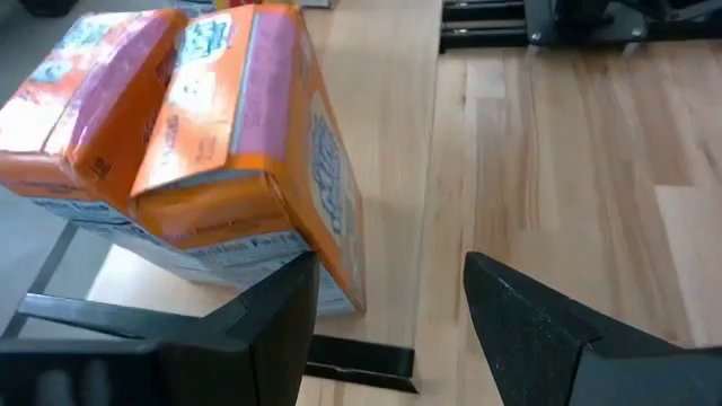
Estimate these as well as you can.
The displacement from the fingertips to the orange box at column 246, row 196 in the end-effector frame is 0.04 metres to the left, 0.03 metres up and 0.01 metres back.
